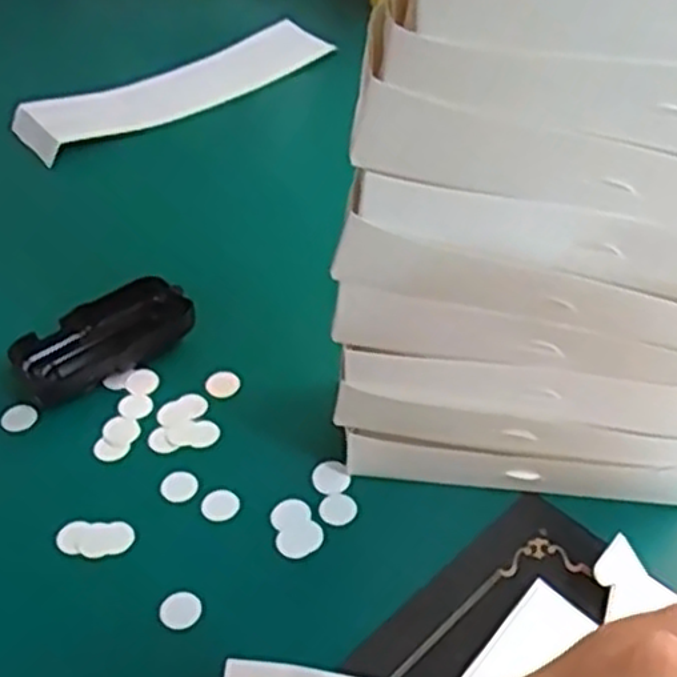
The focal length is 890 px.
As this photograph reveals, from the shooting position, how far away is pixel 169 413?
0.527m

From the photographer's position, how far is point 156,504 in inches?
18.92

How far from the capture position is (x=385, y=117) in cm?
31.8

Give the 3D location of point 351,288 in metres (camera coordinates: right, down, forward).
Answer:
(0.005, -0.021, 0.391)

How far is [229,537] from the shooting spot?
0.465 meters

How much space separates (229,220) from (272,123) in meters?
0.096

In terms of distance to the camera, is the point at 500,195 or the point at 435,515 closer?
the point at 500,195

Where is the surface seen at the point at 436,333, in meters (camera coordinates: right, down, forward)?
(0.044, -0.002, 0.402)

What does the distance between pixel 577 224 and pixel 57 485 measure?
0.315 meters

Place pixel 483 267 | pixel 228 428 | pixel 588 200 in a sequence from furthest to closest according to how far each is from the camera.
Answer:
pixel 228 428 → pixel 483 267 → pixel 588 200

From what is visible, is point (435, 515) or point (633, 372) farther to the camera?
point (435, 515)

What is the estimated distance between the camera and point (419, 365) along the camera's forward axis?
16.50 inches

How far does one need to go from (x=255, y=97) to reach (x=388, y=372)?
44.5 cm

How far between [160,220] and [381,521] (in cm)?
42.9

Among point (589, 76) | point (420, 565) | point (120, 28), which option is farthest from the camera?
point (120, 28)

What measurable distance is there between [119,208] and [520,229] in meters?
0.505

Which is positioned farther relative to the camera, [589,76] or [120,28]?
[120,28]

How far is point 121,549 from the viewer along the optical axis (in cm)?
46.3

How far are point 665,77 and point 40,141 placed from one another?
556mm

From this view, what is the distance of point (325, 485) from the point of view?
485mm

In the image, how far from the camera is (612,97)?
294mm

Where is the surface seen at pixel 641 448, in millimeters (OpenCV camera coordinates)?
(147, 54, 429)

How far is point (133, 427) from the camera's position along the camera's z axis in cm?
52.3
